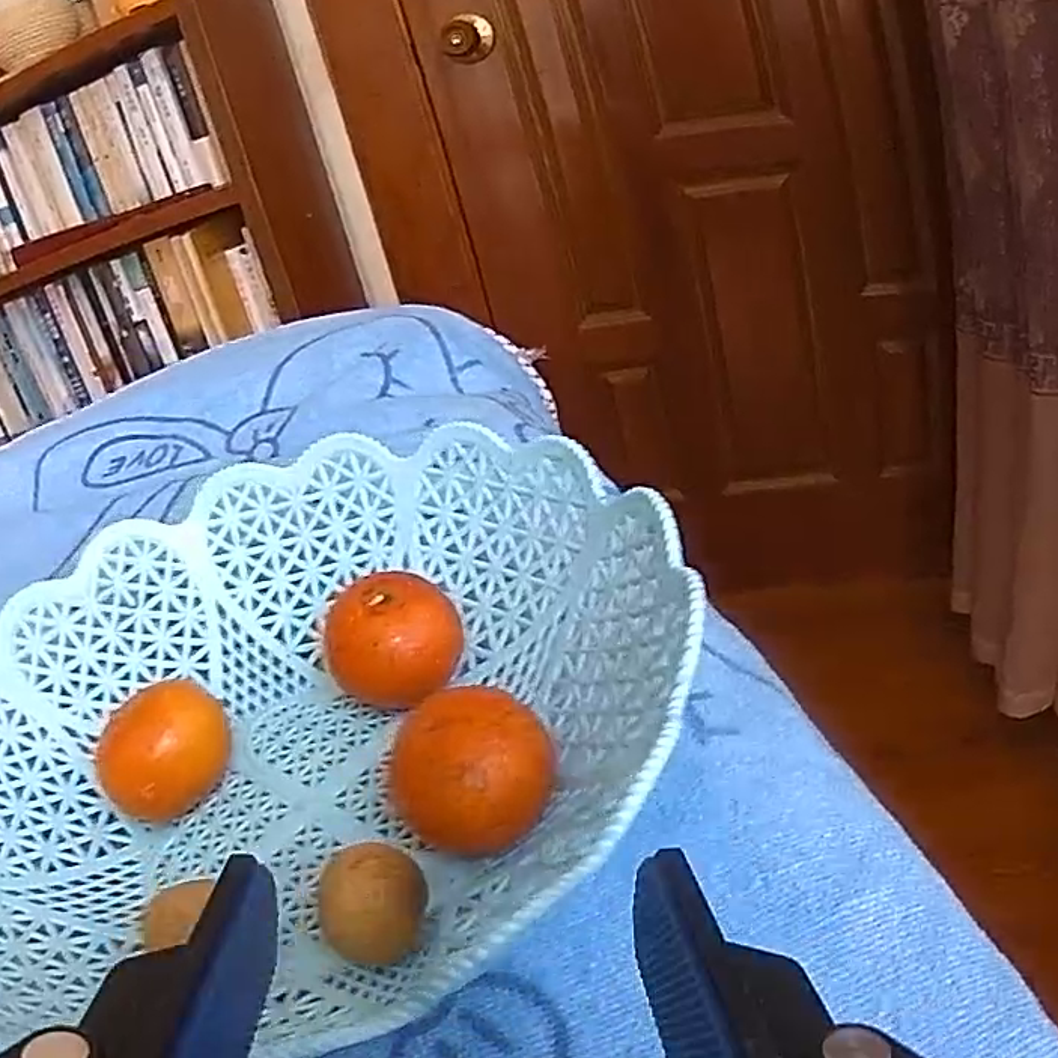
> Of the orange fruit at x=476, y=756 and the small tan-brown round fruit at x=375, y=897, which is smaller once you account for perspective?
small tan-brown round fruit
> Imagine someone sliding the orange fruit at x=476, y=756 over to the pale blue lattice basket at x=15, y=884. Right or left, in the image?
left
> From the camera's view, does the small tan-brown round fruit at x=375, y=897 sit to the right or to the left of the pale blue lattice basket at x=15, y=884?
right
